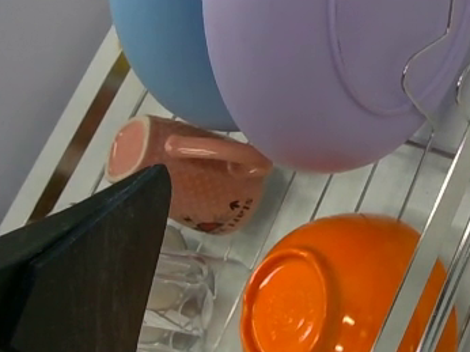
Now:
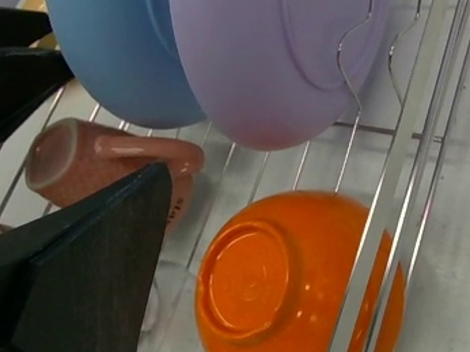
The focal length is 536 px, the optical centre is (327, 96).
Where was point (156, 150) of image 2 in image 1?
[227, 153]
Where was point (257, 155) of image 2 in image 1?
hidden
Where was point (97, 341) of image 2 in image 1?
on the gripper
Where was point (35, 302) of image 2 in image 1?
on the gripper
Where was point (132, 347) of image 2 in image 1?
on the gripper
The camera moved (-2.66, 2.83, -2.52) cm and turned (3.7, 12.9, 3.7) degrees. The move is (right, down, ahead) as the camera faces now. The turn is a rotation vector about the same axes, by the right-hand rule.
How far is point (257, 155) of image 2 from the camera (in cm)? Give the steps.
Match in image 1: hidden, so can't triangulate
Estimated depth ≈ 38.9 cm
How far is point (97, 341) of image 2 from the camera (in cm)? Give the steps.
Match in image 1: it moves with the camera, so can't triangulate
Estimated depth ≈ 10.3 cm
